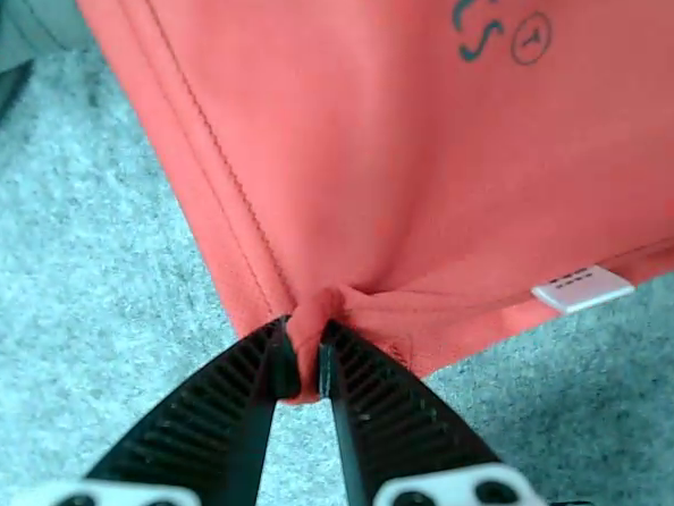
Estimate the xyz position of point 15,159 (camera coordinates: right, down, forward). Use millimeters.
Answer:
(-97, -28, 153)

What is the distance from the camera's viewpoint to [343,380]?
10.4cm

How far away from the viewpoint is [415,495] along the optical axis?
74 millimetres

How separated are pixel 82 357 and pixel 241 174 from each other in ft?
0.286

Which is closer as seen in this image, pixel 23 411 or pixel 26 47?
pixel 26 47

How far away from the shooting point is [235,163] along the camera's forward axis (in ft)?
0.470

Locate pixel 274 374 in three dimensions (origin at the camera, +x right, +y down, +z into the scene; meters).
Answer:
(-0.014, 0.027, 0.116)

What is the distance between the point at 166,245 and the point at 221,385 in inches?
2.81

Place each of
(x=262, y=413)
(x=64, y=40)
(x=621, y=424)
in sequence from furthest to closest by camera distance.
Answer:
(x=621, y=424)
(x=64, y=40)
(x=262, y=413)

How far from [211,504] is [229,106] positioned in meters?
0.099

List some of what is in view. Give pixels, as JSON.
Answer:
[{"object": "label tag", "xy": [582, 289]}]

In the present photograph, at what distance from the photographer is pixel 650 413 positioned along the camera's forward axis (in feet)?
0.534

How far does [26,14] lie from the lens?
0.427 ft

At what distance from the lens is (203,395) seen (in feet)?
0.322

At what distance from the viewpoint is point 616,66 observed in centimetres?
13.0

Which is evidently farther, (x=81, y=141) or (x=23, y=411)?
(x=23, y=411)

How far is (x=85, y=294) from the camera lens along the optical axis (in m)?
0.165
